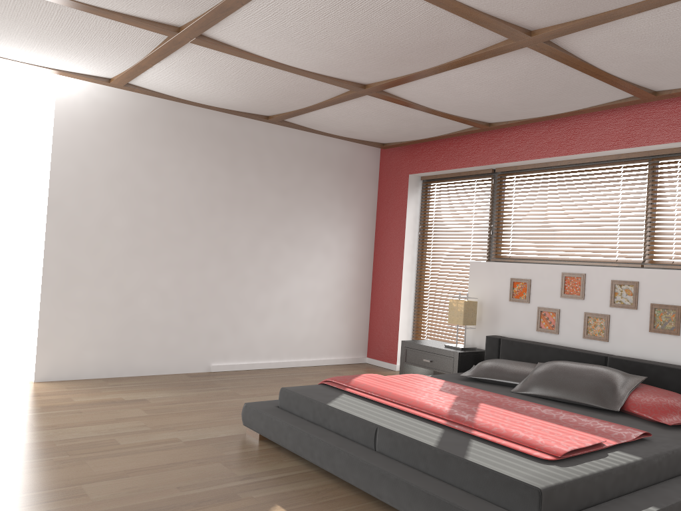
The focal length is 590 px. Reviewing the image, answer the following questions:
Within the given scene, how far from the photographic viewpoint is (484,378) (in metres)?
4.18

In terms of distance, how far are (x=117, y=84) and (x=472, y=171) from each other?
10.9 feet

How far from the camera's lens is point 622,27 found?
2958 mm

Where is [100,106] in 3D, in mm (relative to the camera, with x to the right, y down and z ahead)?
(-1988, -1238, 4890)

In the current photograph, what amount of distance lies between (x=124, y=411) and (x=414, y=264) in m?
3.45

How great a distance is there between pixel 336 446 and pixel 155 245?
9.77 feet

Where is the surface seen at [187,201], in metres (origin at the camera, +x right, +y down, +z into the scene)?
(-1.39, -0.49, 5.36)

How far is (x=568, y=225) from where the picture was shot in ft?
16.4

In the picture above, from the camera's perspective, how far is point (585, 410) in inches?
139

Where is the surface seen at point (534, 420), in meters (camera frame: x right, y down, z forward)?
(0.99, 0.84, 3.00)

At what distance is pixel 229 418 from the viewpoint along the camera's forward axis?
3.98 meters

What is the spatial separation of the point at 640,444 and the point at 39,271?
438 cm

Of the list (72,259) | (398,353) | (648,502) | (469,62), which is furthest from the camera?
(398,353)

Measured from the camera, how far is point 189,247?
539 centimetres

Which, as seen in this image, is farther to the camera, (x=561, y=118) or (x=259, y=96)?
(x=561, y=118)

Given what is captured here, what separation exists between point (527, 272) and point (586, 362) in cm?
94

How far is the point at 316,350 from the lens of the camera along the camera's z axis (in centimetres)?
627

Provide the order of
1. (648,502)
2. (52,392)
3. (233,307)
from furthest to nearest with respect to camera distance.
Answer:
1. (233,307)
2. (52,392)
3. (648,502)

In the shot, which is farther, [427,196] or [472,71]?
[427,196]

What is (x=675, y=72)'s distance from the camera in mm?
3464

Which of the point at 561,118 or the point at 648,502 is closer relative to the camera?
the point at 648,502

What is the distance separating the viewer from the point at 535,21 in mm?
2995

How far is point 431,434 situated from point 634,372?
198 cm
